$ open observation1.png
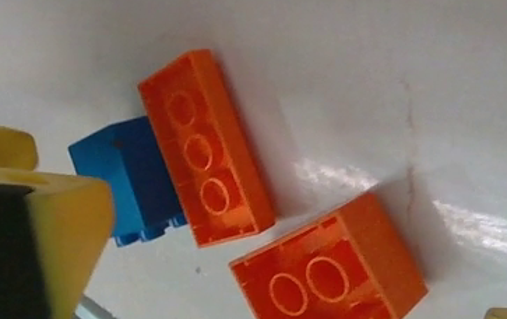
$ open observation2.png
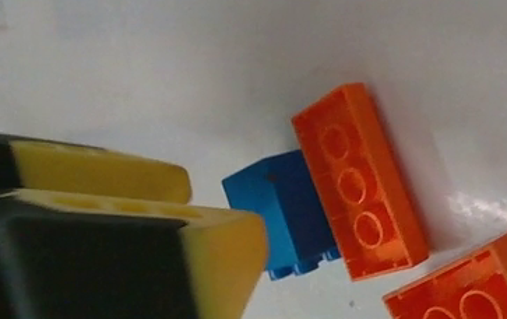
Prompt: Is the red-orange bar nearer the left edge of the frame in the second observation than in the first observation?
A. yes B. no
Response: B

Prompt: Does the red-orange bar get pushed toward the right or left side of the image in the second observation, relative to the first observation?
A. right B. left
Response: A

